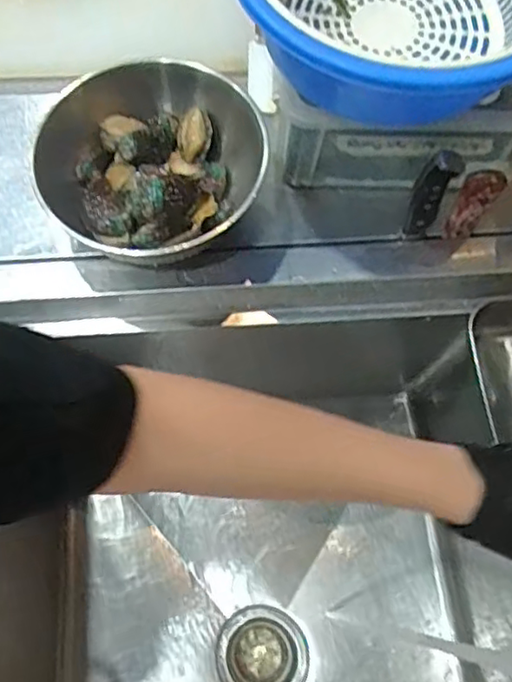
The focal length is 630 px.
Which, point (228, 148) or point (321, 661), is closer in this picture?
point (228, 148)

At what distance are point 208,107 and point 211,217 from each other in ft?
0.39

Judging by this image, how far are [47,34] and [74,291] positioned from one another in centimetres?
43.1

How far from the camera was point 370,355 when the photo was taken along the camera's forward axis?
78.2cm

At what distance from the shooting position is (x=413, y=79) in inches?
17.60

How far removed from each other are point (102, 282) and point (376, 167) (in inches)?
11.79

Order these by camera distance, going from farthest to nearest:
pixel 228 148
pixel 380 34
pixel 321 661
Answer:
pixel 321 661
pixel 228 148
pixel 380 34

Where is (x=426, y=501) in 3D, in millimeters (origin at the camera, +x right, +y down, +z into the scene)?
(109, 104, 425)

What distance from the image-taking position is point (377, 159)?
635 mm

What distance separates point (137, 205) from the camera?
1.899ft

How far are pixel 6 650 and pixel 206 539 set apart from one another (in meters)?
0.28

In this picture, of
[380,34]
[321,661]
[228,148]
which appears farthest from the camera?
[321,661]

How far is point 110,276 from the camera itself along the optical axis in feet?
2.02

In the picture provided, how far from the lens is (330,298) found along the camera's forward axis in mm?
643

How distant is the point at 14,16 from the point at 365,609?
887 mm

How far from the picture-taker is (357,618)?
0.83 meters

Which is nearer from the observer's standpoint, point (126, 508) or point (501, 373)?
point (501, 373)

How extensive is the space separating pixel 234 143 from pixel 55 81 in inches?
9.65

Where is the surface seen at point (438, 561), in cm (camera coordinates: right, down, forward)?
(23.8, 29.1, 86.8)

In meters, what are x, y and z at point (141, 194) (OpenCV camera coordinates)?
(-0.108, -0.137, 0.583)

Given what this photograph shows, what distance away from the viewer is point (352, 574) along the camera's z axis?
84.7cm

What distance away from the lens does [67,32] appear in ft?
2.73
